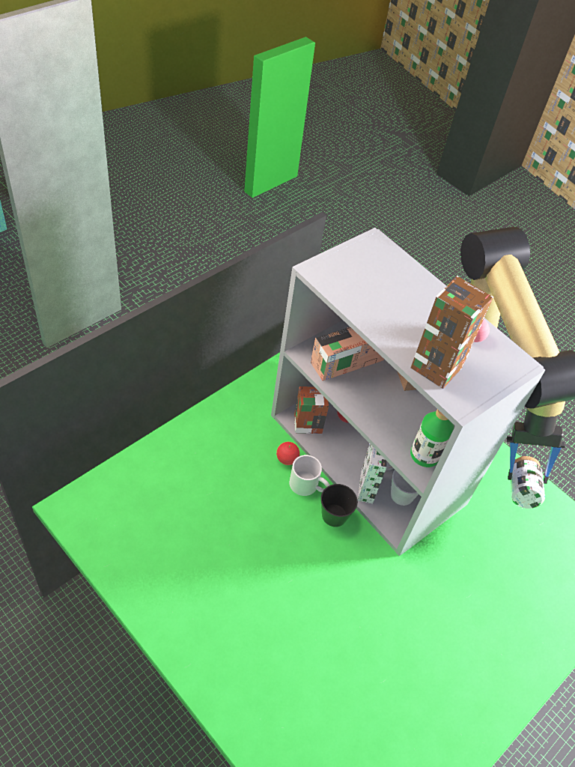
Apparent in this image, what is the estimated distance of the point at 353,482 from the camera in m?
1.92

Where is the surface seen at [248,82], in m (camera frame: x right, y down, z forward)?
(-0.237, -1.815, 4.566)

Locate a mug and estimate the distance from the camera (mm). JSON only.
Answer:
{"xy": [306, 476], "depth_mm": 1931}

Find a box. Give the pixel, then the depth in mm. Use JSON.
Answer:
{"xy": [310, 410], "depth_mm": 1921}

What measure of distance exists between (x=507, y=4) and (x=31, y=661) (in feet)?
10.78

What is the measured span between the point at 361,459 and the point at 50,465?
32.54 inches

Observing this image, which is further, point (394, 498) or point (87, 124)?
point (87, 124)

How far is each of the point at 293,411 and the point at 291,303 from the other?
0.43 metres

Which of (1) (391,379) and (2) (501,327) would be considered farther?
(2) (501,327)

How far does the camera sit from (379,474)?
5.848ft

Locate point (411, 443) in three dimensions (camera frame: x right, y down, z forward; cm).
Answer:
(27.7, 13.3, 169.1)

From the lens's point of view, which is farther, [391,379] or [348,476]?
[348,476]

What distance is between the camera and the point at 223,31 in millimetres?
4268

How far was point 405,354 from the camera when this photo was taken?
1498 millimetres

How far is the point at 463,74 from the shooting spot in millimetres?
4452

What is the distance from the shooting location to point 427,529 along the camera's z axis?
1822mm

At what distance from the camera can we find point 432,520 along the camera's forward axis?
1785 millimetres

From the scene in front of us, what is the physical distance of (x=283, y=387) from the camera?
6.387ft

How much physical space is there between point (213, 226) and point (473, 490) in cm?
227.9
